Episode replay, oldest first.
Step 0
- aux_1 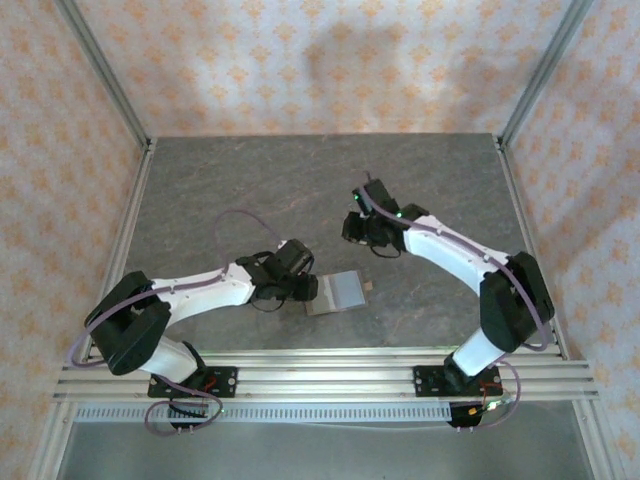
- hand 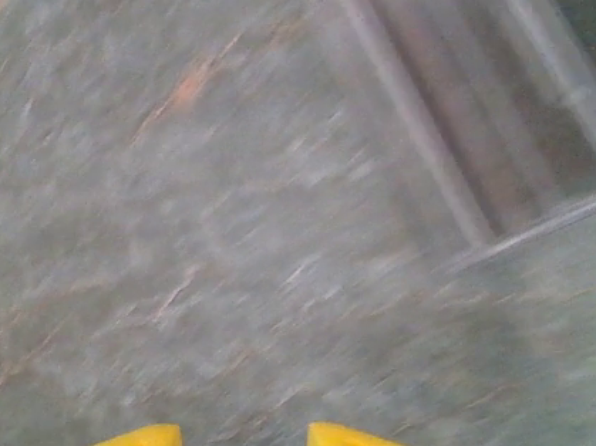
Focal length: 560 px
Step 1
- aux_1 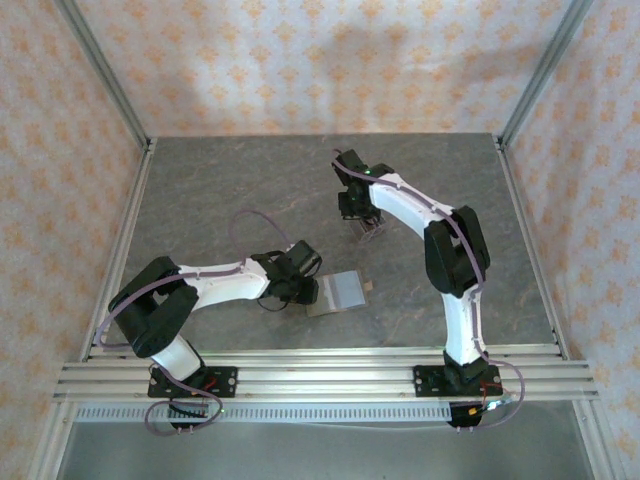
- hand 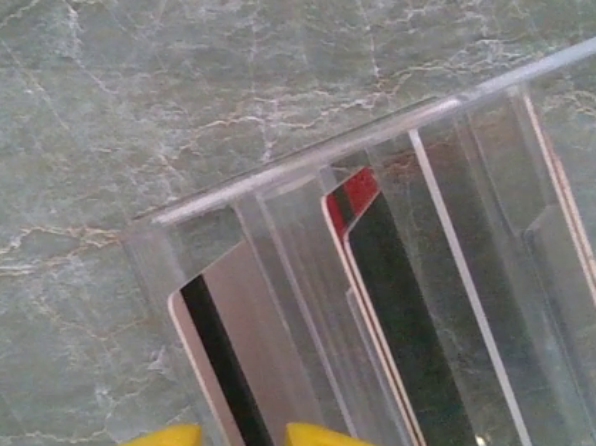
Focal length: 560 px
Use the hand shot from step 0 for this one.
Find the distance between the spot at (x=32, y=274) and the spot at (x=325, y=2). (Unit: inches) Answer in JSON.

{"estimate_in": 6.6}

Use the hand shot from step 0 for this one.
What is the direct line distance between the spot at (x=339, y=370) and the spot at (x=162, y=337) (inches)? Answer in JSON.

{"estimate_in": 2.8}

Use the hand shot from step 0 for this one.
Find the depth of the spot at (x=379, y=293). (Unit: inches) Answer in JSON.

{"estimate_in": 7.7}

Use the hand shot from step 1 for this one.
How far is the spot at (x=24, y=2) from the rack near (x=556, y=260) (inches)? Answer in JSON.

{"estimate_in": 6.3}

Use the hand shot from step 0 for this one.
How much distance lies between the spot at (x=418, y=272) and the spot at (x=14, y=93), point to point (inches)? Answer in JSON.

{"estimate_in": 7.6}

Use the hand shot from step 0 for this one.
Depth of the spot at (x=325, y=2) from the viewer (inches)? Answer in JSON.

{"estimate_in": 8.0}

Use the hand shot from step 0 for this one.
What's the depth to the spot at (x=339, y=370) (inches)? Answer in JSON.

{"estimate_in": 7.8}

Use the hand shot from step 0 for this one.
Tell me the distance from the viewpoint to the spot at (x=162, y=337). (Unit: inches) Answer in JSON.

{"estimate_in": 8.6}

